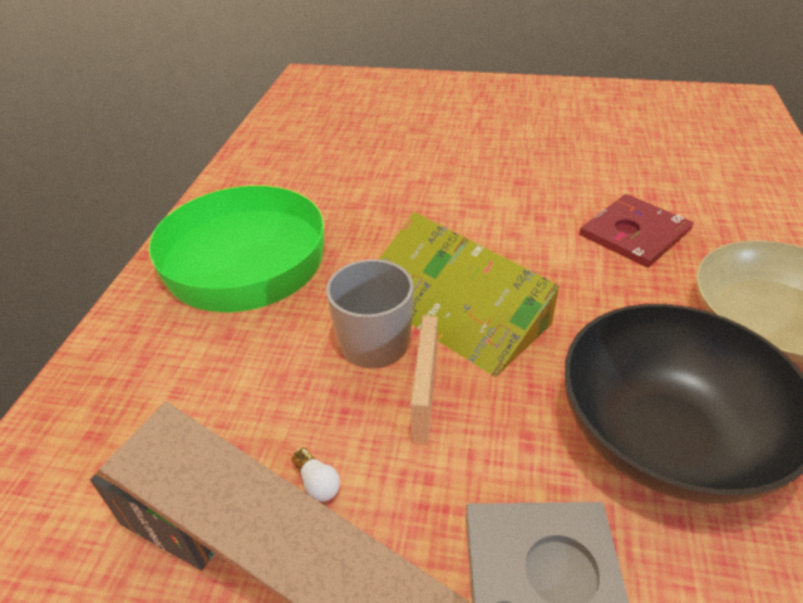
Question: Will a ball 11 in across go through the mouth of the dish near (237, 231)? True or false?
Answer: false

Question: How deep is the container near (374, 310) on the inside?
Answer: 2 in

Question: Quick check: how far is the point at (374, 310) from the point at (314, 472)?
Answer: 6 in

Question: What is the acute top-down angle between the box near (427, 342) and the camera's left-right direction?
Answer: 83°

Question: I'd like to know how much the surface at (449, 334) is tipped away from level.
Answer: 29°

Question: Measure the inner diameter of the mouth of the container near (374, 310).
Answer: 2 in

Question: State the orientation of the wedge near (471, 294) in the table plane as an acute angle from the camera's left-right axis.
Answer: 43°

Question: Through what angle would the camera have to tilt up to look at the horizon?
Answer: 43°

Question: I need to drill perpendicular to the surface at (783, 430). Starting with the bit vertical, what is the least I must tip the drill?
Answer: 55°

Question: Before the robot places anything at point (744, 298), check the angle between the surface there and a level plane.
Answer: 0°

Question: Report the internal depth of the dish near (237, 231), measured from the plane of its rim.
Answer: 1 in

